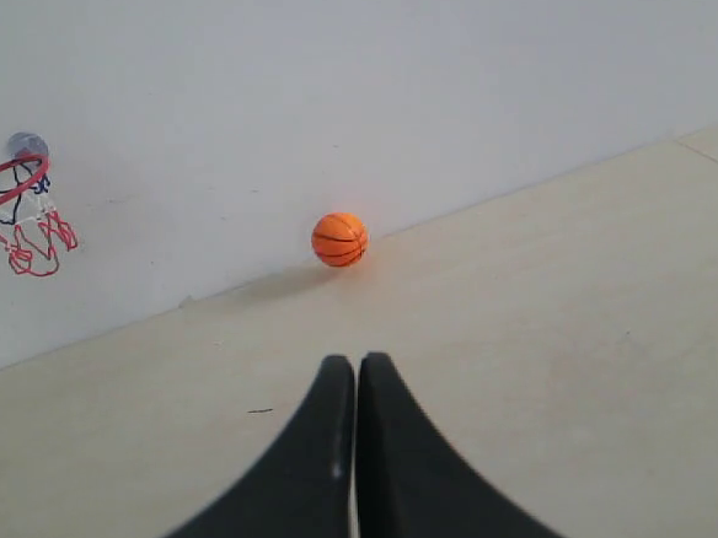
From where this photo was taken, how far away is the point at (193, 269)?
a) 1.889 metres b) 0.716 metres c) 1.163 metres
b

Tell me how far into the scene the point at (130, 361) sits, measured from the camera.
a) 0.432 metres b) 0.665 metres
b

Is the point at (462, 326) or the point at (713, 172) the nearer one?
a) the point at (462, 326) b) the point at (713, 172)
a

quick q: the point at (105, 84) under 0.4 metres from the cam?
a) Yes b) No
b

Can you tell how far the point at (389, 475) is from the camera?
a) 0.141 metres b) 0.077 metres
b

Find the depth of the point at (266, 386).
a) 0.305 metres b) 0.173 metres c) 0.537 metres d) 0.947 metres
c

